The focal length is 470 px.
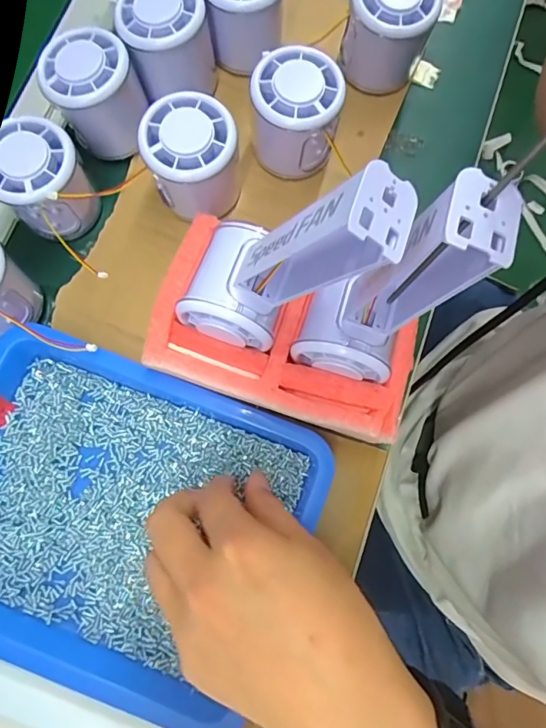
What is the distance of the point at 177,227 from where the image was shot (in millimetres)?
321

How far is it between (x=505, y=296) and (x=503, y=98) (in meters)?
0.97

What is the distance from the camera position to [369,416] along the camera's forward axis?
0.867ft

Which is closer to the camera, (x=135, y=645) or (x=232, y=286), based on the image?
(x=232, y=286)

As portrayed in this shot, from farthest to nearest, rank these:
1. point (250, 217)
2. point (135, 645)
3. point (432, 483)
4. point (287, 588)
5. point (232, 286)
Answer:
point (432, 483)
point (250, 217)
point (135, 645)
point (232, 286)
point (287, 588)

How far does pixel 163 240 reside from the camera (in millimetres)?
320

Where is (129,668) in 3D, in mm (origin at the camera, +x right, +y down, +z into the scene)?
(-81, 171, 262)

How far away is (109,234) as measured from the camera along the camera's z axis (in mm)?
322

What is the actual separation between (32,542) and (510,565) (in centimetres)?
30.0

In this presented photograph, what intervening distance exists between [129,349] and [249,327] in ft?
0.34

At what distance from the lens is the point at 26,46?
0.82m

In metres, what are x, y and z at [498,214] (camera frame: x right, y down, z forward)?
(0.078, -0.051, 0.161)

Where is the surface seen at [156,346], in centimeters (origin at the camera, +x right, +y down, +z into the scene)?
(-6.4, -1.0, 25.9)

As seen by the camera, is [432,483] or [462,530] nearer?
[462,530]

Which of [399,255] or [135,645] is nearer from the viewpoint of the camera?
[399,255]

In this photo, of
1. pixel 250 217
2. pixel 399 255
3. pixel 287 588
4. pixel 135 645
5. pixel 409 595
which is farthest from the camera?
pixel 409 595

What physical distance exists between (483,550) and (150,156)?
34.0 cm

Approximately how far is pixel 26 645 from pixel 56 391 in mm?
142

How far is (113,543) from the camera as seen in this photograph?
278 millimetres

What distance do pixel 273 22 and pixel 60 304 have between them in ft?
0.77

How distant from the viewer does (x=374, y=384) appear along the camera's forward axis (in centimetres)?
26.5

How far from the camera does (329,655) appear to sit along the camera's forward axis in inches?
7.45

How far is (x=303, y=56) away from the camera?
283 millimetres
